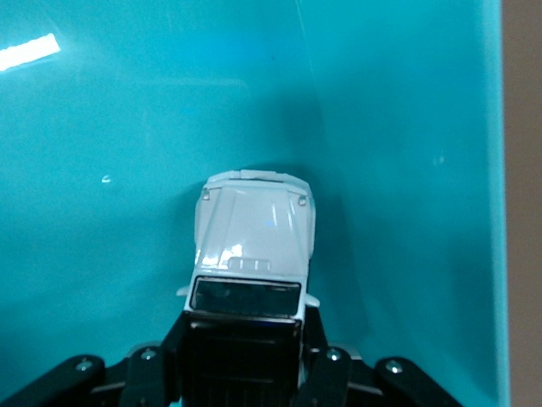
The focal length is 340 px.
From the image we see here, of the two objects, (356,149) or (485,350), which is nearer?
(485,350)

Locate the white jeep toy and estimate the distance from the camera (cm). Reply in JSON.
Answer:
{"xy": [255, 241], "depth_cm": 12.8}

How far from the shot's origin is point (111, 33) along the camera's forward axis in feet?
0.47

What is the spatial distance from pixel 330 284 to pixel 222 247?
10.1cm

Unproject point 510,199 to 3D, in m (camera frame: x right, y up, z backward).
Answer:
(0.156, 0.003, -0.213)

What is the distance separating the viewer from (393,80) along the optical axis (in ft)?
0.38

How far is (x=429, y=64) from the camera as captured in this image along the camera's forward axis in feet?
0.32

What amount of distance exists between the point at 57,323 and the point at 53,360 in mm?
24

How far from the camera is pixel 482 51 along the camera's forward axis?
0.260 ft

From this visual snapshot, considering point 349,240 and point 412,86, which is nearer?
point 412,86

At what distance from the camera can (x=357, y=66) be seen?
13.2cm

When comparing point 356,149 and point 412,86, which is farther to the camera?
point 356,149

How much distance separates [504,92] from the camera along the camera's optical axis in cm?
19.0

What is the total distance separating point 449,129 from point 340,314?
0.15m

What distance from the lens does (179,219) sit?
175 mm

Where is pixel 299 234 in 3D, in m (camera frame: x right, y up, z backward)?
(0.011, -0.012, -0.128)

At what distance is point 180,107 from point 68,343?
0.468 feet

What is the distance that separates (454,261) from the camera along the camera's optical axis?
0.380 ft
